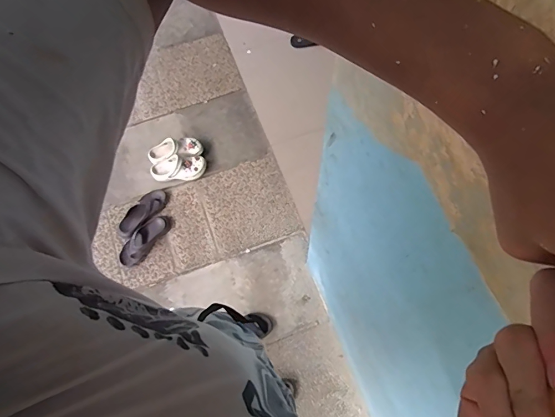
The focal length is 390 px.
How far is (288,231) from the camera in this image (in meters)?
1.776

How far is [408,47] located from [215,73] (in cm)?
206.0

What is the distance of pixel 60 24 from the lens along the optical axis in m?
0.196

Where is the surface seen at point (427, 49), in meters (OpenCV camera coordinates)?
(0.075, -0.079, 0.194)

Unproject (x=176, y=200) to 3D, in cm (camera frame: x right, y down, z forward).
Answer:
(-46.7, -3.8, 184.9)

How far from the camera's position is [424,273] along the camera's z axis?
0.525m

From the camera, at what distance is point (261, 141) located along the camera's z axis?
1956 mm

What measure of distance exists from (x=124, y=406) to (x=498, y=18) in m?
0.263

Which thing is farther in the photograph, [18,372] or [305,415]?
[305,415]

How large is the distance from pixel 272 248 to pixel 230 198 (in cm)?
31.5

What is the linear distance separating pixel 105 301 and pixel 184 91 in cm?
204.0

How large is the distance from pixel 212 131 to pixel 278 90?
429mm

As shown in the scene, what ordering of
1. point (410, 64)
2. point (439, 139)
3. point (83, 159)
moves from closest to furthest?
point (410, 64) < point (83, 159) < point (439, 139)

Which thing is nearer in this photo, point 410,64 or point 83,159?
point 410,64

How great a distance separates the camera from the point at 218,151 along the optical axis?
6.273 ft

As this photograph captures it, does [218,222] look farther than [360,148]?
Yes

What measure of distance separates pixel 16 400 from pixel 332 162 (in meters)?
0.660

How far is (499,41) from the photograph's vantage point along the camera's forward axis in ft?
0.599

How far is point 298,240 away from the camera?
1.770 meters

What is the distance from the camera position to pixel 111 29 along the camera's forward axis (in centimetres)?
21.7

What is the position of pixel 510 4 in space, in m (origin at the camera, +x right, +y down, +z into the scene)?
(0.148, -0.129, 0.244)

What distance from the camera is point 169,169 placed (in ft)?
6.138

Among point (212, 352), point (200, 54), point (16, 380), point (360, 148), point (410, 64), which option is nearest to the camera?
point (16, 380)
